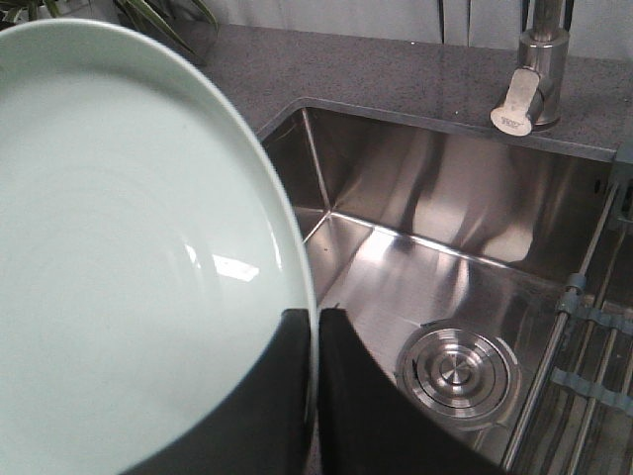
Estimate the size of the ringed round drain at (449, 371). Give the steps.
Physical size ~ 11.8 cm
Opposite edges: (400, 366), (508, 379)
Size in pixels = sqrt((508 - 400)**2 + (379 - 366)**2) = 109 px
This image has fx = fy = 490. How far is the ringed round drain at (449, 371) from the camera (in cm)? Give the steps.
Distance = focal length * physical size / size in pixels = 490 * 11.8 / 109 = 53.0 cm
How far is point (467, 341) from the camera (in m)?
0.585
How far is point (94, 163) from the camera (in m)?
0.160
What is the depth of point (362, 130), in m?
0.633
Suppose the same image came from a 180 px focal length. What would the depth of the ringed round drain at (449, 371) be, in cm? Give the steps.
Distance = focal length * physical size / size in pixels = 180 * 11.8 / 109 = 19.5 cm
